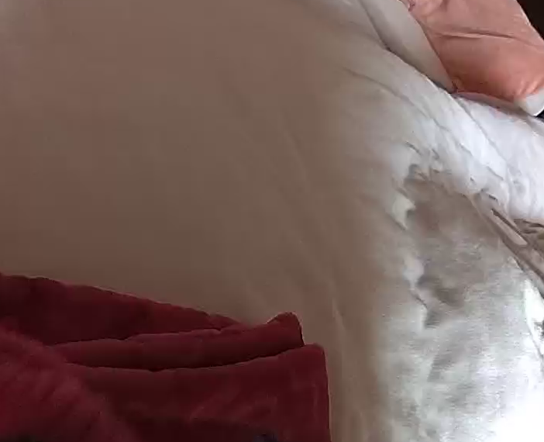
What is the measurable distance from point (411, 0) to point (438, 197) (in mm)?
1122

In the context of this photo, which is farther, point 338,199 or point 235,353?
point 338,199

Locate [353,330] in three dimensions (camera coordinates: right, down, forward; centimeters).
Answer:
(7.6, 9.5, 42.2)

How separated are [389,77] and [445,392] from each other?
46.4 cm

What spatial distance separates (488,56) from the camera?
1213 mm

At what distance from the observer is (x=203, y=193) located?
1.256 ft

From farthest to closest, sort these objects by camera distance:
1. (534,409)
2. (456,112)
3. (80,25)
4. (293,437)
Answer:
(456,112)
(534,409)
(80,25)
(293,437)

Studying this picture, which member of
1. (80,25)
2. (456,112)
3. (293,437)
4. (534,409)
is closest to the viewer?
(293,437)

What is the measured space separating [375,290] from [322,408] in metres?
0.189

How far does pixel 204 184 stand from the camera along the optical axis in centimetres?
38.8

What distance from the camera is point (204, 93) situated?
441 millimetres

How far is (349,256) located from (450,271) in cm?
17.9

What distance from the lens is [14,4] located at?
357 millimetres

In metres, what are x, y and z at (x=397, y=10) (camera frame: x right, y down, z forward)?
(0.434, -0.684, 1.412)

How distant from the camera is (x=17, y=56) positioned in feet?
1.101

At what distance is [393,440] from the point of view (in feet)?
1.306

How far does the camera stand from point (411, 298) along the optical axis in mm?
502

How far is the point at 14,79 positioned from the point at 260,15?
34.5cm

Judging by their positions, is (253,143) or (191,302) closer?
(191,302)

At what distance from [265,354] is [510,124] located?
83.7 centimetres

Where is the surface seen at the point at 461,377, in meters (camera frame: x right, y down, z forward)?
(0.220, 0.159, 0.489)

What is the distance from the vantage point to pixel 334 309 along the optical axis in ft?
1.365

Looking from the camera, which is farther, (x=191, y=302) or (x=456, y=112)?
(x=456, y=112)
